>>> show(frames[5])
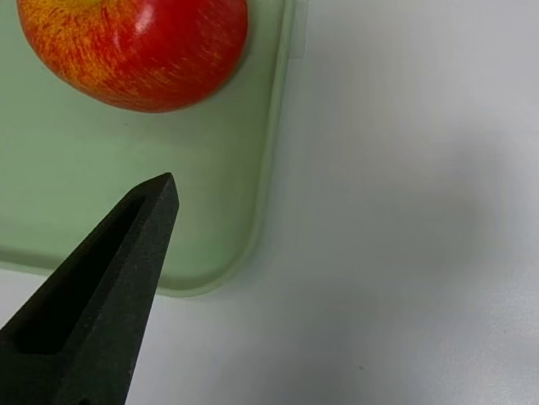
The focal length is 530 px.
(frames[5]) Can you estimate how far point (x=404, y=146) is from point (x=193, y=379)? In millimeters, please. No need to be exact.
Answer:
Approximately 136 millimeters
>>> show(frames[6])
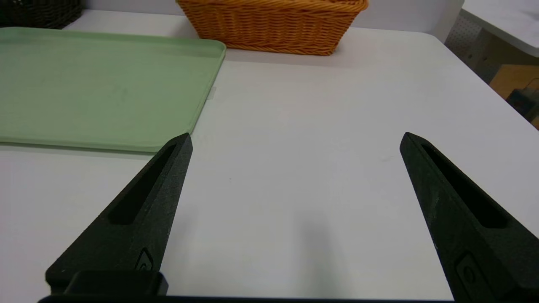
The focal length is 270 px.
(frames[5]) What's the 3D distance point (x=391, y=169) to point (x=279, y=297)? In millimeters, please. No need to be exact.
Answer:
Approximately 72 millimeters
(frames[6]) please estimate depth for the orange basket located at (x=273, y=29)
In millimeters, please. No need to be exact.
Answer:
Approximately 417 millimeters
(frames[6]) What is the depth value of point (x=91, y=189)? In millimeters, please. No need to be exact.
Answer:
Approximately 228 millimeters
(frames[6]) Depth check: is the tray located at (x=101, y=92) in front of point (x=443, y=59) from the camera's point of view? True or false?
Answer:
True
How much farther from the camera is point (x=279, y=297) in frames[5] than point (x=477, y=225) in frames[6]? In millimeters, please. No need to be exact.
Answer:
156 millimeters
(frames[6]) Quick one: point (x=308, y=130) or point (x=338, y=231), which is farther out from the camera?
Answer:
Point (x=308, y=130)
